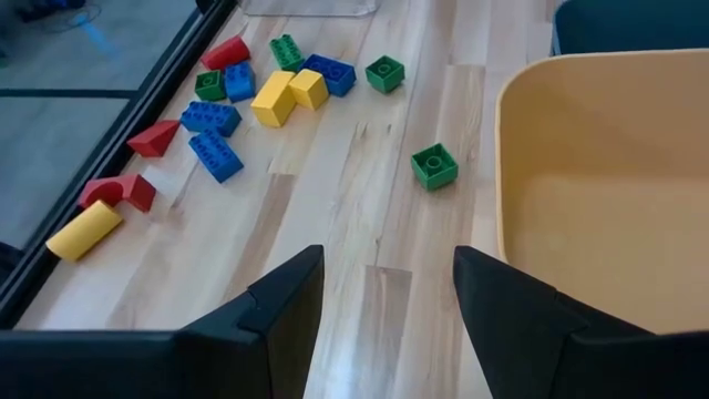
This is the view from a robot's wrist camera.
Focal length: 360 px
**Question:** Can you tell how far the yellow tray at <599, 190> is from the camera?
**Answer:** 29.4cm

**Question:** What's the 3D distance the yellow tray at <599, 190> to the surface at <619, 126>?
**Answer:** 5.8cm

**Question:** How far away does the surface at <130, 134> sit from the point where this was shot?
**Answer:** 43.2cm

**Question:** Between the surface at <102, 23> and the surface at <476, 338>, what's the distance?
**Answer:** 336.3cm

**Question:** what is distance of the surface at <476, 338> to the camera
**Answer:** 9.0cm

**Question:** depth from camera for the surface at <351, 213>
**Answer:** 33.4cm

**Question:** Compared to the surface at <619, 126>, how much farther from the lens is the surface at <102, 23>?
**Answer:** 229.6cm

